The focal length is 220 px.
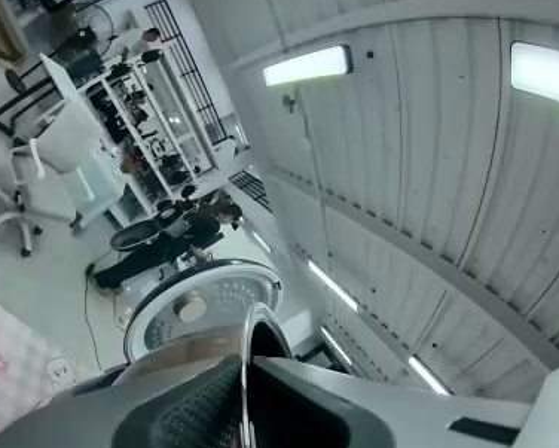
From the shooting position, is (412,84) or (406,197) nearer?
(412,84)

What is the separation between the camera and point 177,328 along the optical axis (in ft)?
0.942

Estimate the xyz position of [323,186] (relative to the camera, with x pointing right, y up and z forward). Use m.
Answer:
(0.637, 0.539, 3.292)

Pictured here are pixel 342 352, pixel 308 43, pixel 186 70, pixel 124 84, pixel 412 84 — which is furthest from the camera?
pixel 342 352

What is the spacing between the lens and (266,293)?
363 mm

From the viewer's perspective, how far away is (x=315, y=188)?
10.381ft

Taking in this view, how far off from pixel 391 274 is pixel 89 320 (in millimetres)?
3358

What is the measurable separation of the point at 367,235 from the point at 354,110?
1540mm

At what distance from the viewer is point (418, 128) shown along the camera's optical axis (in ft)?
5.341

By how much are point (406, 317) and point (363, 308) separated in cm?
102.0

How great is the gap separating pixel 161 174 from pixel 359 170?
8.344ft

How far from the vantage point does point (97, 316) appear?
141.6cm

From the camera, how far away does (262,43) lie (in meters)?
2.446

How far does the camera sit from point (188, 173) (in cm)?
302.4

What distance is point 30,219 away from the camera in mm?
1110

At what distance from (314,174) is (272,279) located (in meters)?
2.794

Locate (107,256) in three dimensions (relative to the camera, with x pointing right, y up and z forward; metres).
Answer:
(-2.015, -0.355, 2.167)

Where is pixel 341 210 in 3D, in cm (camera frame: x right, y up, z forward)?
(78.9, 17.5, 290.1)

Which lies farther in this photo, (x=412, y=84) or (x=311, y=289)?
(x=311, y=289)

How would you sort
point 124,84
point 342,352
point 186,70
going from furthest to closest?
point 342,352, point 186,70, point 124,84

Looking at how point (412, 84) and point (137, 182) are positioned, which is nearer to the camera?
point (412, 84)

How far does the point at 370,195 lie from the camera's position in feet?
8.303

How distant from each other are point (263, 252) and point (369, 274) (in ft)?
7.801
